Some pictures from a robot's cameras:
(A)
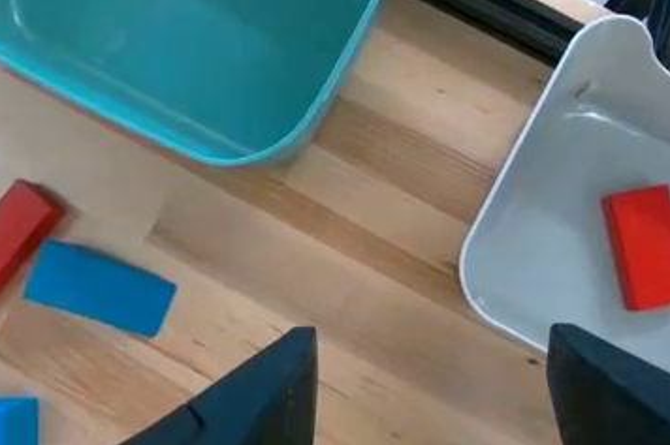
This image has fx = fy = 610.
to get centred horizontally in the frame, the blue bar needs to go right.
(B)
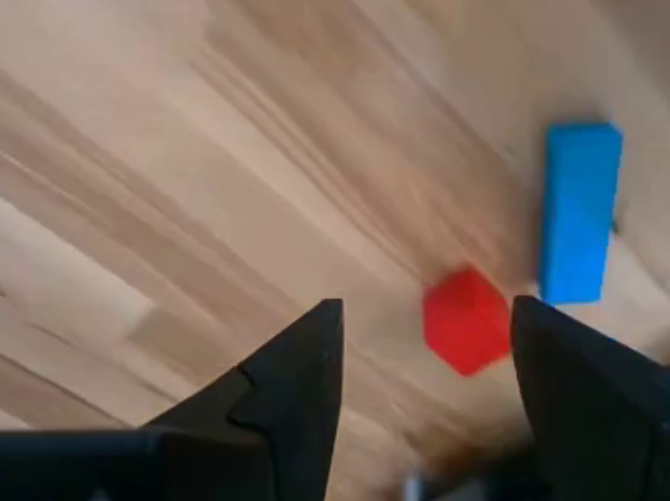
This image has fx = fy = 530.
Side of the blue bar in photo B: right.
